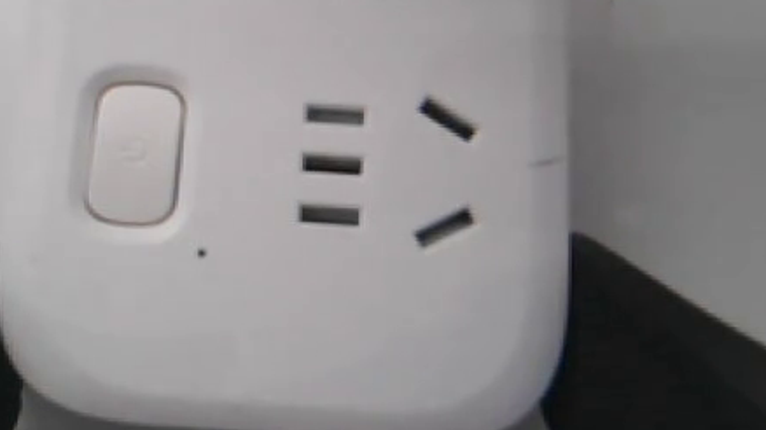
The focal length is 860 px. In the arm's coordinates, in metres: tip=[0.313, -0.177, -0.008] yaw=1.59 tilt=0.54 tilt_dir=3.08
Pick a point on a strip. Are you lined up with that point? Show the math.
Strip: pixel (292, 322)
Going straight down, the gripper lands at: (283, 335)
Gap right in the picture ≈ -0.001 m
Gap up in the picture ≈ 0.003 m
Picture right, in the arm's axes = (cos(yaw), sin(yaw)) = (cos(1.59), sin(1.59)) = (-0.019, 1.000)
Picture up, in the arm's axes = (-sin(yaw), cos(yaw)) = (-1.000, -0.019)
Move = gap right · picture right + gap up · picture up = -0.001 · (-0.019, 1.000) + 0.003 · (-1.000, -0.019) = (-0.003, -0.001) m
Goal = tip + move = (0.313, -0.177) + (-0.003, -0.001) = (0.310, -0.178) m
Length of the move = √((-0.003)² + (-0.001)²) = 0.003 m
Lined up (within 0.02 m)? 0.003 < 0.02, so yes
